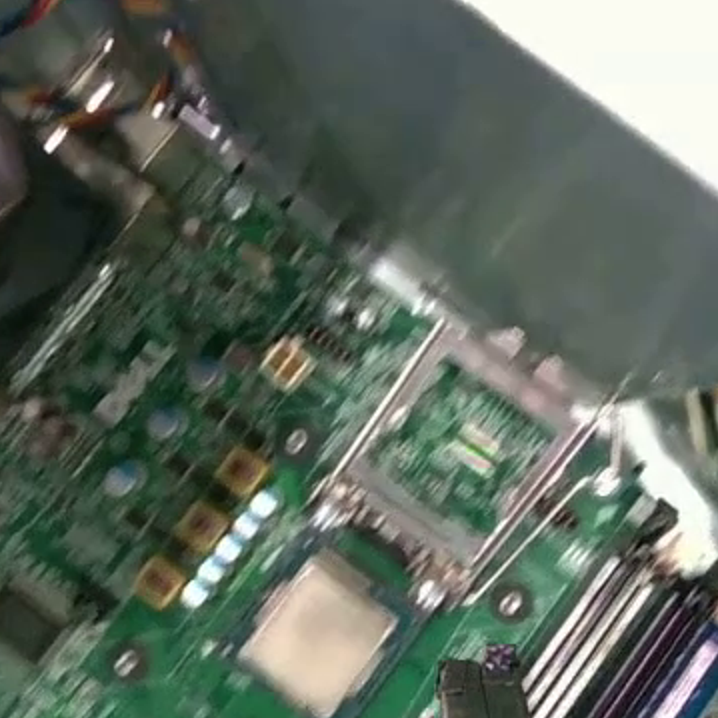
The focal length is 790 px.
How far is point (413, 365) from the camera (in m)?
0.208
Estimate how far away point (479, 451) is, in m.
0.227
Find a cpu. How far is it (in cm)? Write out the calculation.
Pixel: (321, 635)
Edges: (278, 689), (367, 581)
Apparent span = √((367 − 278)² + (689 − 581)²) = 140 px
Actual span ≈ 3.7 cm
Distance = focal length × actual span / apparent span = 790 × 3.7 / 140 = 20.9 cm
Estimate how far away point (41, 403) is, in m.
0.220
